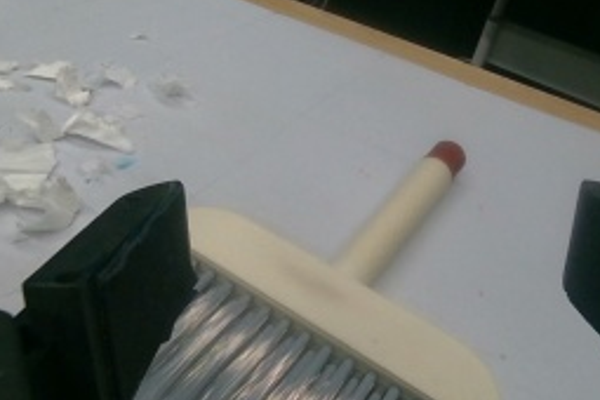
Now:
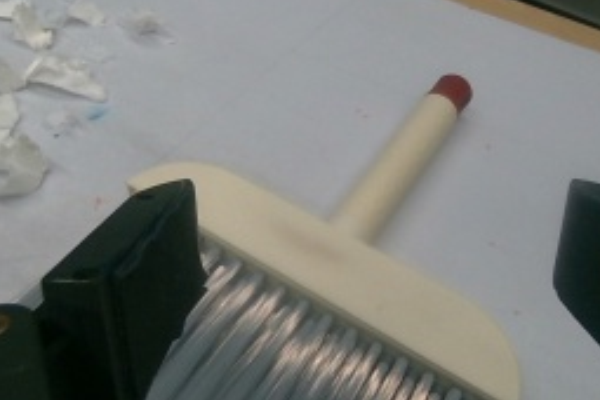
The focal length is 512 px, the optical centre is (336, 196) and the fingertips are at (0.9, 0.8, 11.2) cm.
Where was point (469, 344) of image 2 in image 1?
[456, 378]
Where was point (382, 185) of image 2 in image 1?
[381, 235]
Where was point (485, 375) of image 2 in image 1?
out of view
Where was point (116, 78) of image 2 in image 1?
[144, 134]
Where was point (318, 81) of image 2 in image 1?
[325, 142]
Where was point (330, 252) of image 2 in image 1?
[332, 291]
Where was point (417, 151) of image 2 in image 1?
[414, 207]
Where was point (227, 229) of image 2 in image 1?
[238, 266]
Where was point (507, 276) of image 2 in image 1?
[495, 323]
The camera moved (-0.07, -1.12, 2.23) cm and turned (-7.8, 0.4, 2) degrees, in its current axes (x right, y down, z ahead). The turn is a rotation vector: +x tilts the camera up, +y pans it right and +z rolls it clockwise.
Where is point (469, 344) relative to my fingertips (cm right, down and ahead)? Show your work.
Match in image 1: (456, 378)
Lens distortion: small
With the camera's turn undone = (456, 378) rotated by (7.8, -0.4, -2) degrees = (453, 298)
Parallax in y = 298 - 344 = -46 px
Pixels from centre = 298 - 196 = 102 px
Depth = (focal length * move down - pixels from centre * move ahead) / parallax = (512 * (-1.12) - 102 * 2.23) / (-46) = (-573.44 - 227.46) / (-46) = -800.9 / (-46) = 17.4 cm
Right of the camera = (x - centre x) * depth / focal length = (469 - 336) * 17.4 / 512 = 4.5 cm
Down from the camera = (y - centre y) * depth / focal length = (344 - 196) * 17.4 / 512 = 5.0 cm
From the fingertips = (right, down, depth) - fingertips = (4.5, 5.0, 17.4) - (0.9, 0.8, 11.2) = (3.6, 4.2, 6.2) cm
Would the fingertips close on that exact spot? no
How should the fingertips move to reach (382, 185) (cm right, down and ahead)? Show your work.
Match in image 1: (381, 235)
Lens distortion: small
With the camera's turn undone = (381, 235) rotated by (7.8, -0.4, -2) degrees = (377, 164)
Parallax in y = 164 - 185 = -21 px
Pixels from centre = 164 - 196 = -32 px
Depth = (focal length * move down - pixels from centre * move ahead) / parallax = (512 * (-1.12) - (-32) * 2.23) / (-21) = (-573.44 - (-71.36)) / (-21) = -502.08 / (-21) = 23.9 cm
Right of the camera = (x - centre x) * depth / focal length = (382 - 336) * 23.9 / 512 = 2.1 cm
Down from the camera = (y - centre y) * depth / focal length = (185 - 196) * 23.9 / 512 = -0.5 cm
From the fingertips = (right, down, depth) - fingertips = (2.1, -0.5, 23.9) - (0.9, 0.8, 11.2) = (1.2, -1.3, 12.7) cm
Would the fingertips close on that exact spot? no
